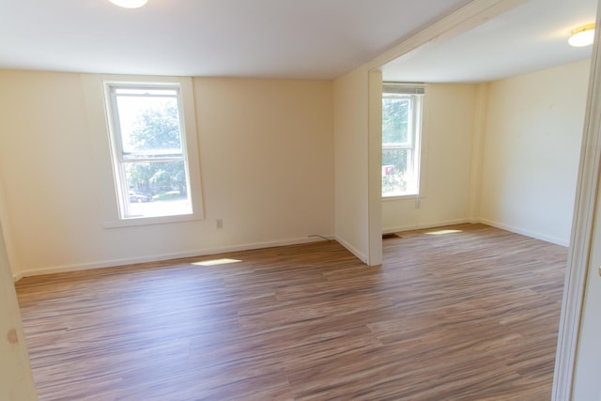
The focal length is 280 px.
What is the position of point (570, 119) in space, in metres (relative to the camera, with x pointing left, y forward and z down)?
(-3.31, 3.47, -0.99)

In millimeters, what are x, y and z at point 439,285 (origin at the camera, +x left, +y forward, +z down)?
(-1357, 2771, 828)

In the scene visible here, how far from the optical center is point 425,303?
2.46 m

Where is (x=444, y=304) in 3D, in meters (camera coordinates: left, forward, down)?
(-1.24, 2.43, 0.90)

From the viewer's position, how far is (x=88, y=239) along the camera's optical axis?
11.0 ft

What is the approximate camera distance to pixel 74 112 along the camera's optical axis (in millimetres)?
3117

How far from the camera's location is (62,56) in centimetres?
252

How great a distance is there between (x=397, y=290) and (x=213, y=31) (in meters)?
2.69

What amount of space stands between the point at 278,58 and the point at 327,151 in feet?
4.97

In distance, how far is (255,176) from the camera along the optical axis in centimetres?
377

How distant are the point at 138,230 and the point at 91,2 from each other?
2.53 m

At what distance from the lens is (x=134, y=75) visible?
3203 mm

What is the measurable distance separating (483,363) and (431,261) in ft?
5.38

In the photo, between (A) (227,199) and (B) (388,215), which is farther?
(B) (388,215)

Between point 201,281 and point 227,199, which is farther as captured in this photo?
point 227,199

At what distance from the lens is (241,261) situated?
3.50 m

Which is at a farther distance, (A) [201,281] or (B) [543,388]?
(A) [201,281]

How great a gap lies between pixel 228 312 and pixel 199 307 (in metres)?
0.29

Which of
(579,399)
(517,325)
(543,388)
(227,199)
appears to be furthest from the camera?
(227,199)

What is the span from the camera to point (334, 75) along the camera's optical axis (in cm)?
353

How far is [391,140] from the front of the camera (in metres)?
4.32

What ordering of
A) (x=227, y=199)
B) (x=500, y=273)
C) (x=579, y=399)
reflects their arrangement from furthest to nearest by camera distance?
(x=227, y=199), (x=500, y=273), (x=579, y=399)

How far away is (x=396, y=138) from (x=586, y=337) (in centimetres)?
353
